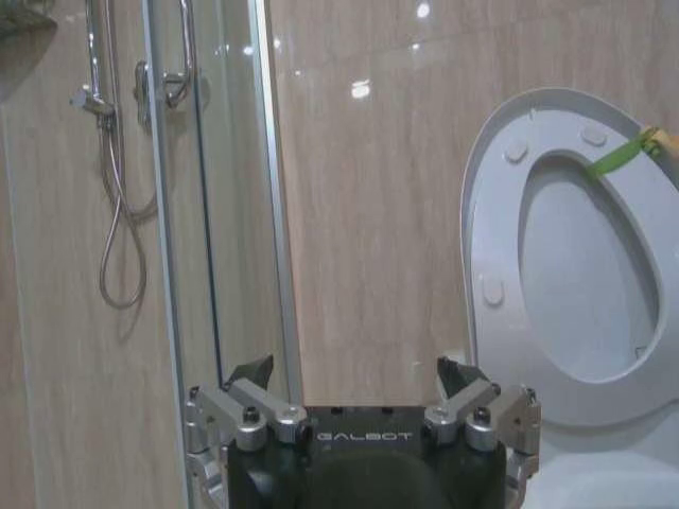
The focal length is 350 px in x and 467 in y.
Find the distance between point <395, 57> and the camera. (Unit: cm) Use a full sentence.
Point <395, 57> sits 94.3 cm from the camera.
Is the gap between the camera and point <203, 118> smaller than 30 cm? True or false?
False.
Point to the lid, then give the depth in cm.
<589, 287>, 60.1 cm
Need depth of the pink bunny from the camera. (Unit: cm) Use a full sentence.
I don't see the pink bunny anywhere in the frame.
